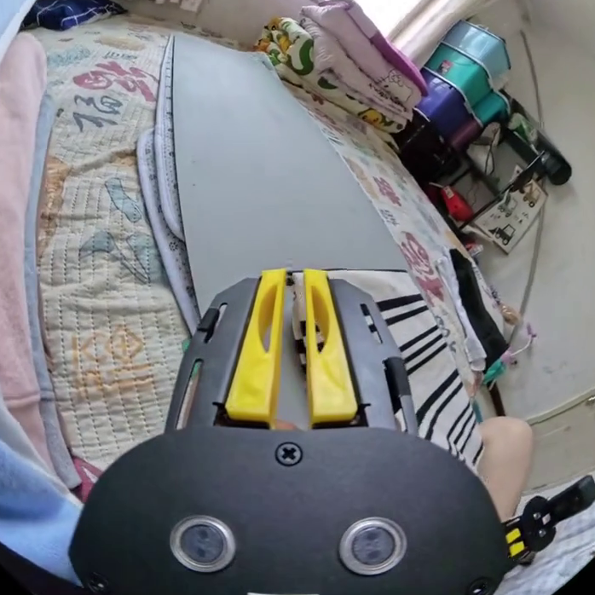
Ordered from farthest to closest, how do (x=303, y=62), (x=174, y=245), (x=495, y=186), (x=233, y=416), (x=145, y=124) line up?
(x=495, y=186) → (x=303, y=62) → (x=145, y=124) → (x=174, y=245) → (x=233, y=416)

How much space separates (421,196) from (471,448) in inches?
49.89

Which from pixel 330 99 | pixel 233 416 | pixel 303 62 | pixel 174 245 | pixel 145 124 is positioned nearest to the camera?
pixel 233 416

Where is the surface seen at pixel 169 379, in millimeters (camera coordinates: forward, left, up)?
(193, 114, -77)

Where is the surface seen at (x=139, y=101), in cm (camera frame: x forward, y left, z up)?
(30.0, 31.4, 37.1)

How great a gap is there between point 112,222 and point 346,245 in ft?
1.196

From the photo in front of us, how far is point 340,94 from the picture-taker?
39.15 inches

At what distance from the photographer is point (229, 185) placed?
0.316 metres

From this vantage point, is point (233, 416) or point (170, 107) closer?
point (233, 416)

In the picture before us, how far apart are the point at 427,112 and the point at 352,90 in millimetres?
917

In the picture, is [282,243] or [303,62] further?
[303,62]

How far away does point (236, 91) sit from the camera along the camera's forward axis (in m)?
0.504

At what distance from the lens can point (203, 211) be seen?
269mm

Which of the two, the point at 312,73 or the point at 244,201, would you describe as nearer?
the point at 244,201

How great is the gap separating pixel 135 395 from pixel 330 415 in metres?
0.190

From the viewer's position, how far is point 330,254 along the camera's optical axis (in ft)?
1.244

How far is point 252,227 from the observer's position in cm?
30.8

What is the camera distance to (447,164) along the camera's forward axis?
186.5 cm

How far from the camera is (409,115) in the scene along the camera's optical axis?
1198 millimetres

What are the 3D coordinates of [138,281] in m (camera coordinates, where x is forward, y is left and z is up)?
(0.215, 0.164, 0.012)

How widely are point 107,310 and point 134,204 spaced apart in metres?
0.139

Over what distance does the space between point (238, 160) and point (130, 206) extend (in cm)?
20.2

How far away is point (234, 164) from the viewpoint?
1.131 feet
